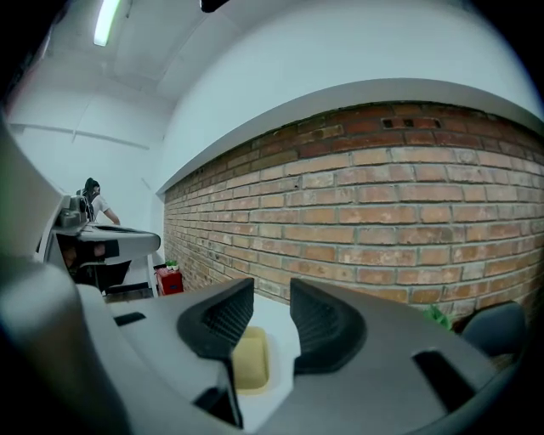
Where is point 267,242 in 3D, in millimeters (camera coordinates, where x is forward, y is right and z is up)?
(499, -16, -104)

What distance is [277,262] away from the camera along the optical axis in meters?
0.468

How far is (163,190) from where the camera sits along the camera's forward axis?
137.0 cm

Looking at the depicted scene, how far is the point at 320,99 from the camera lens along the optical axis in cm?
29.1

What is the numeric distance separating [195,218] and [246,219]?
545 millimetres

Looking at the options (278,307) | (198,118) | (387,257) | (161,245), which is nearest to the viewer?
(387,257)

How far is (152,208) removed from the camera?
4.754 ft

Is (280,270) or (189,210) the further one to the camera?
(189,210)

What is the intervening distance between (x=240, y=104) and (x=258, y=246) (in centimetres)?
60.4

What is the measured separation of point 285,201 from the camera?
0.465 m

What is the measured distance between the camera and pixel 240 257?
578mm

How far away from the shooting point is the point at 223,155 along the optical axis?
27.75 inches

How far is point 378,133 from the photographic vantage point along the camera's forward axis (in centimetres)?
28.9

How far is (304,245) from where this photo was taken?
41.4 cm

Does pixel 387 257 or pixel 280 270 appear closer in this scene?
pixel 387 257

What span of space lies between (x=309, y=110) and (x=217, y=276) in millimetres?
903

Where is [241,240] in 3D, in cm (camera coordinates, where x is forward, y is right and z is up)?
(58.0, -13.6, -11.0)

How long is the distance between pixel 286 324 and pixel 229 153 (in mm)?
833

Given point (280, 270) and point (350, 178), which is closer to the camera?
point (350, 178)

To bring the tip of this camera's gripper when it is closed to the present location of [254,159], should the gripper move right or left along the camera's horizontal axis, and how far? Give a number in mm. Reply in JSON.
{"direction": "left", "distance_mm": 70}

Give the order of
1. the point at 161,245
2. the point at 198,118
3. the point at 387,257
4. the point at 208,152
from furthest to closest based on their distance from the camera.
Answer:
the point at 161,245, the point at 198,118, the point at 208,152, the point at 387,257

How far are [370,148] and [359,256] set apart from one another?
32.5cm

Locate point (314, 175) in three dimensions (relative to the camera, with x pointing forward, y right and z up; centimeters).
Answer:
(40.6, 14.5, 13.6)

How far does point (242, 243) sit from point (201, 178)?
62.4cm

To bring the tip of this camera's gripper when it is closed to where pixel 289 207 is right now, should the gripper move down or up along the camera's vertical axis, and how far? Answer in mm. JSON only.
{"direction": "up", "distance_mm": 84}

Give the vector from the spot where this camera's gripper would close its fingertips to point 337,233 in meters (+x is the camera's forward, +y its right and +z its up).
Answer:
(0.253, 0.204, 0.002)

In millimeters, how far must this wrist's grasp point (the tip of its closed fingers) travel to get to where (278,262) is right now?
381
